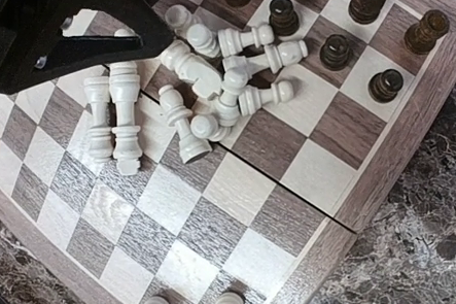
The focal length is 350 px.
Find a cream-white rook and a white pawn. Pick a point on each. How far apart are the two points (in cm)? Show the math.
Cream-white rook: pixel (233, 41), depth ≈ 17.0 cm
White pawn: pixel (195, 147), depth ≈ 17.1 cm
Difference across the image ≈ 5.6 cm
Depth difference = 17.1 − 17.0 = 0.1 cm
Total distance = √(difference across the image² + depth difference²) = √(5.6² + 0.1²) = 5.6 cm
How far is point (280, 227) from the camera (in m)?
0.184
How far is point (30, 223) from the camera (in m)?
0.202
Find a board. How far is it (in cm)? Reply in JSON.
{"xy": [256, 220], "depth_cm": 18.5}
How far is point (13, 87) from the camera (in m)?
0.102
